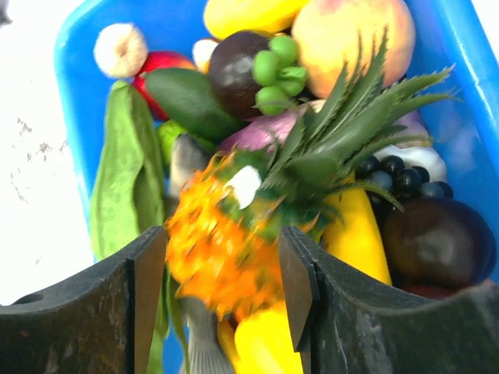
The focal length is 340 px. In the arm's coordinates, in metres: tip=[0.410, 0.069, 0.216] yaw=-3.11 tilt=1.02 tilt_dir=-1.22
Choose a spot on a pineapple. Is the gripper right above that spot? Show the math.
Pineapple: pixel (260, 190)
Going straight down, the gripper lands at: (251, 227)
Gap right in the image ≈ 0.003 m
Gap up in the image ≈ 0.019 m
Image right, in the arm's axes = (cos(yaw), sin(yaw)) = (cos(-3.11), sin(-3.11)) = (-1.000, -0.032)
Image up, in the arm's axes = (-sin(yaw), cos(yaw)) = (0.032, -1.000)
Move = gap right × image right + gap up × image up = 0.003 × (-1.000, -0.032) + 0.019 × (0.032, -1.000) = (-0.002, -0.019) m
New position = tip + move = (0.410, 0.069) + (-0.002, -0.019) = (0.408, 0.050) m
Distance to move = √((-0.002)² + (-0.019)²) = 0.019 m
Lined up (within 0.02 m)? 0.019 < 0.02, so yes
